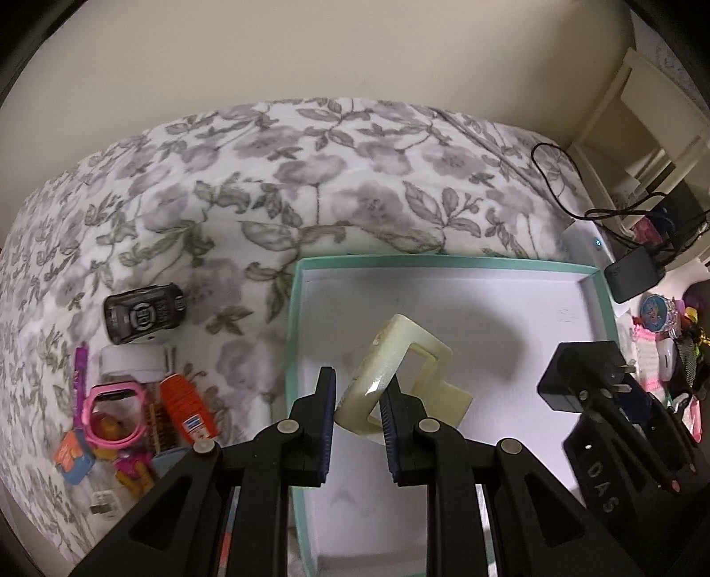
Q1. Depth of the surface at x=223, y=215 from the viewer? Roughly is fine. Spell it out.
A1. twenty-two centimetres

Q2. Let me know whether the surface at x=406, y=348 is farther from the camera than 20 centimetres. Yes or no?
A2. no

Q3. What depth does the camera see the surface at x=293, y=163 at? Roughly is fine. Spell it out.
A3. twenty-five centimetres

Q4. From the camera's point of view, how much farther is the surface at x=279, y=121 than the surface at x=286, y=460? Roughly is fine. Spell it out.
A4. twenty centimetres

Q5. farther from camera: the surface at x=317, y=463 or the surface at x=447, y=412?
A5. the surface at x=447, y=412

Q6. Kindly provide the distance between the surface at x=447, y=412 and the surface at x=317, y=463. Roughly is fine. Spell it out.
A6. seven centimetres

